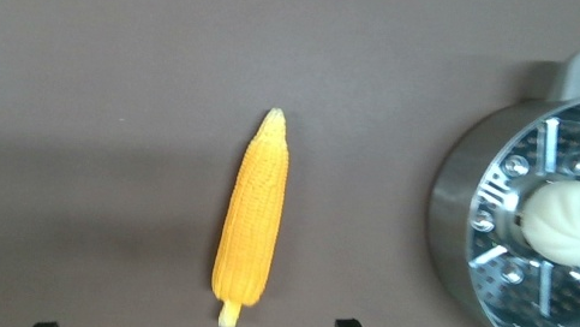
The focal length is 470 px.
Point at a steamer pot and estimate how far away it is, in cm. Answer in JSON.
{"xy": [455, 216], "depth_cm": 38.4}
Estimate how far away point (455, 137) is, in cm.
43.1
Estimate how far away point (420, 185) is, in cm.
43.6
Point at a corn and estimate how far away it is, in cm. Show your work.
Location: (253, 216)
Opposite edges: (226, 213), (280, 225)
Apparent size = √((280 − 226)² + (225 − 213)²) = 55 px
Actual size ≈ 4.8 cm
Distance = focal length × actual size / apparent size = 470 × 4.8 / 55 = 41.0 cm
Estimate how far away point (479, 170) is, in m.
0.37
